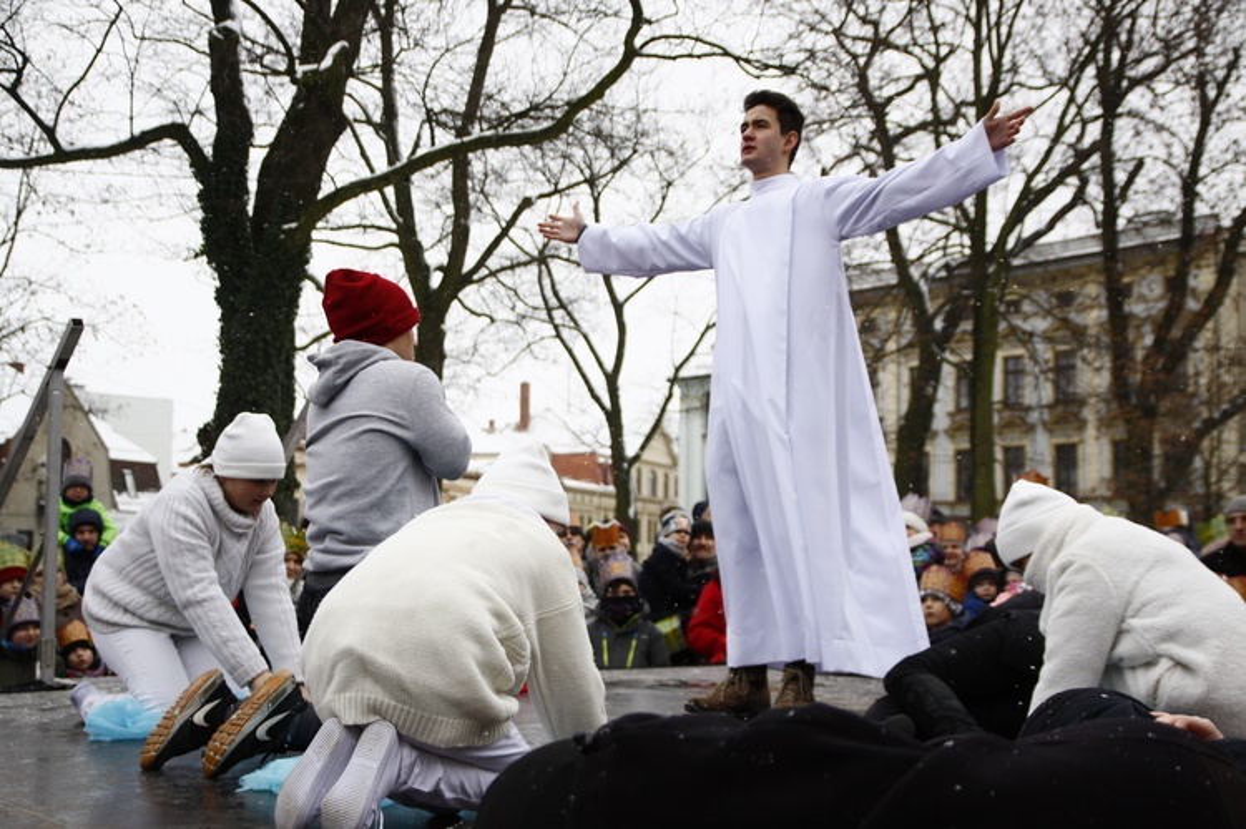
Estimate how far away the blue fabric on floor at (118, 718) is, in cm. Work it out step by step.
Edges: (85, 717), (161, 717)
True size ≈ 27.8 cm
Size in the image = 161 − 85 = 76 px
Focal length ≈ 1390 px
Depth = focal length × true size / size in the image = 1390 × 27.8 / 76 = 508.4 cm
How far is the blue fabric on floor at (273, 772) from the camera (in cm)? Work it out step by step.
Edges: (237, 791), (300, 758)
True size ≈ 20.1 cm
Size in the image = √((300 − 237)² + (791 − 758)²) = 71 px
Depth = focal length × true size / size in the image = 1390 × 20.1 / 71 = 393.5 cm
